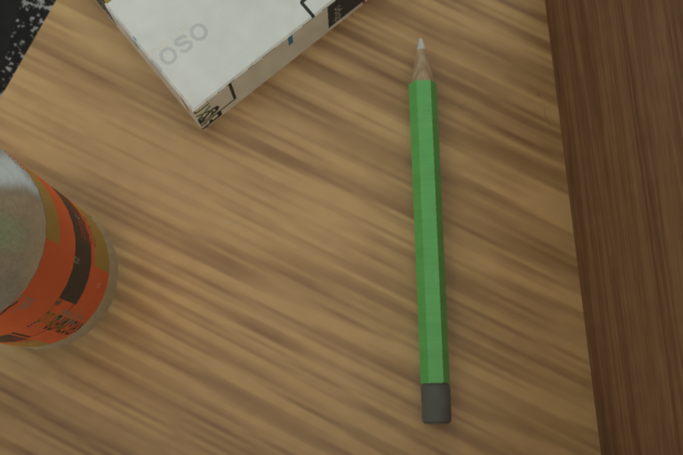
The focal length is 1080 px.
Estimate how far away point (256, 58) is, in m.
0.385
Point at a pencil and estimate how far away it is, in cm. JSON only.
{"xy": [429, 244], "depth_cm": 39.0}
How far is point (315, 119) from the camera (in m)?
0.409
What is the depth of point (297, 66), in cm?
41.2
